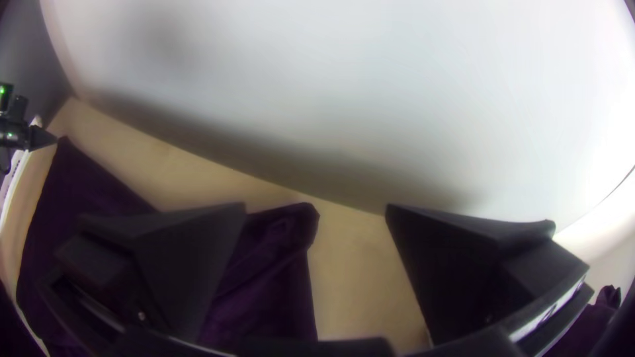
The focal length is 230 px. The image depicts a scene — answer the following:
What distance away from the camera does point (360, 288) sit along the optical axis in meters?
0.18

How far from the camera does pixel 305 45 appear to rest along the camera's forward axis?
9.13 inches

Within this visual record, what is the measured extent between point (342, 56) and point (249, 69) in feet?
0.42

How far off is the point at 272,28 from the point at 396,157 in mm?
244

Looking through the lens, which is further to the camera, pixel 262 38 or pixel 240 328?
pixel 262 38

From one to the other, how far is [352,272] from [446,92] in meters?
0.21

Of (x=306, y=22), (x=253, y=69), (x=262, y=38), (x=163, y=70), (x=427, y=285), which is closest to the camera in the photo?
(x=427, y=285)

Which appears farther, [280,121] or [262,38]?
[280,121]

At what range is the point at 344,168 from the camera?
0.38 m

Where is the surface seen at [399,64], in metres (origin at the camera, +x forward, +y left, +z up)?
(0.216, -0.086, 0.092)

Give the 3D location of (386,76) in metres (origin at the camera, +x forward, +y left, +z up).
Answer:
(0.233, -0.075, 0.083)

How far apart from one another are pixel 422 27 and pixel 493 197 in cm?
33.2

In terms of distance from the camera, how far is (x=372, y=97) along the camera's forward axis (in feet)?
0.85

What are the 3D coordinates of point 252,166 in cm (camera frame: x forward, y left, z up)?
(46.4, 13.8, -3.1)

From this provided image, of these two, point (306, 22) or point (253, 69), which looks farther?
point (253, 69)

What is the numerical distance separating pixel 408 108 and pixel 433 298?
0.23m

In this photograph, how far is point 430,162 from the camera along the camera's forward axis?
311 millimetres

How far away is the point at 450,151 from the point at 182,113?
1.595 feet

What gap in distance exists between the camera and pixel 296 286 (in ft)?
0.60

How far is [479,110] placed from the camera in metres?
0.22

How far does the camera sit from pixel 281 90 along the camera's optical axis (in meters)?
0.29

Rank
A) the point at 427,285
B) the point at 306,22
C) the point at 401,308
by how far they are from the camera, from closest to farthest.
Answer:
the point at 427,285 → the point at 401,308 → the point at 306,22

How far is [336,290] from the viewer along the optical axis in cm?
18.3
